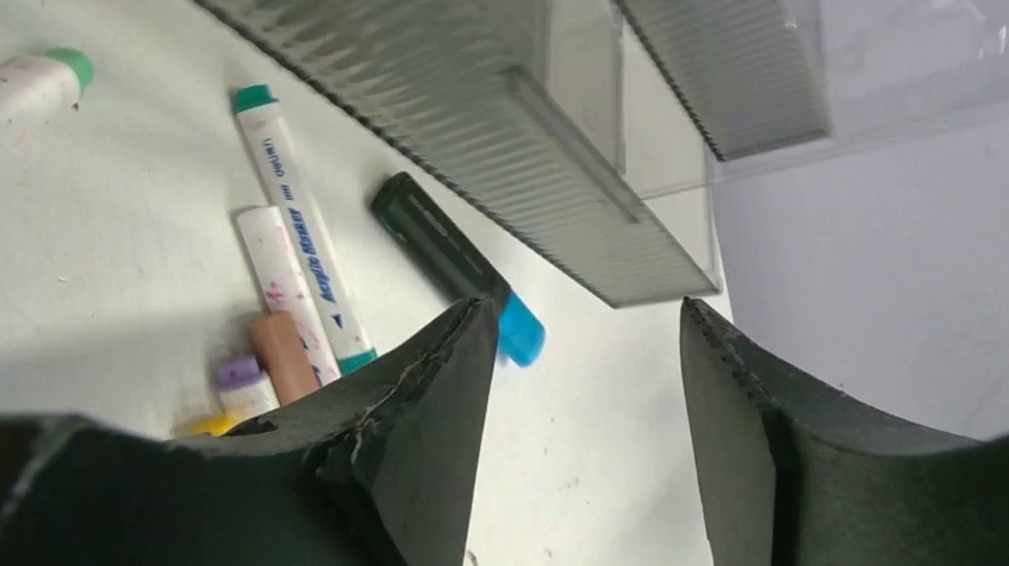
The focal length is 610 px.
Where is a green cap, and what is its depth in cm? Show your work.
Location: (70, 56)
Opposite edges: (56, 47), (91, 81)
Apparent span = √((91 - 56)² + (81 - 47)²) = 49 px
Actual span ≈ 1.1 cm
Depth = focal length × actual span / apparent span = 610 × 1.1 / 49 = 13.7 cm
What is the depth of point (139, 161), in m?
0.164
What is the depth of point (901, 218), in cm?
68.7
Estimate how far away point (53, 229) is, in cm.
14.4
